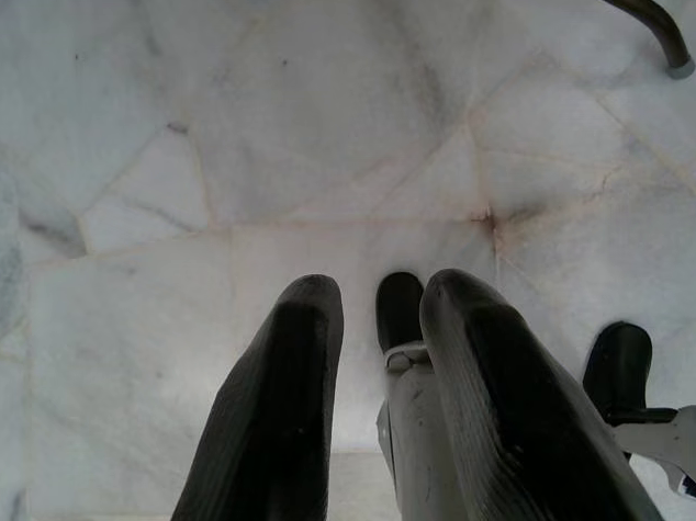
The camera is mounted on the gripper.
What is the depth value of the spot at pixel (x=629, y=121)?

62.2 centimeters

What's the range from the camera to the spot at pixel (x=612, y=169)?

62.3 centimeters

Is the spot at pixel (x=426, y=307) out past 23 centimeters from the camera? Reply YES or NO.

NO

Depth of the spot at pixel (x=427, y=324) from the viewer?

12.7 centimeters

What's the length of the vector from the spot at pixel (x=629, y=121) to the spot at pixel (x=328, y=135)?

42.6 centimeters

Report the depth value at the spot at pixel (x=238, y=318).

66.3 centimeters

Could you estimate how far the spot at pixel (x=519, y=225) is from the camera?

63.1 centimeters

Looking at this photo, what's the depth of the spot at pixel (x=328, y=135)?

65.4 centimeters

